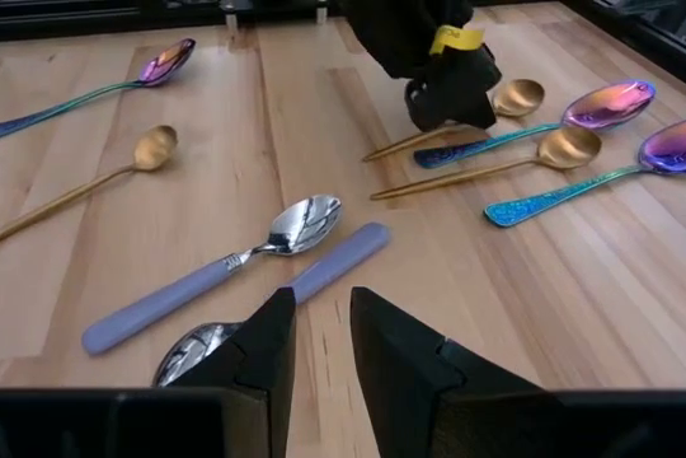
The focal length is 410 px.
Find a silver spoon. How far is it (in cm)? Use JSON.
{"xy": [299, 228], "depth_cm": 25.2}
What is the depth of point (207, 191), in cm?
29.9
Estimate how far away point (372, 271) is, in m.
0.25
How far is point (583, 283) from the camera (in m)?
0.24
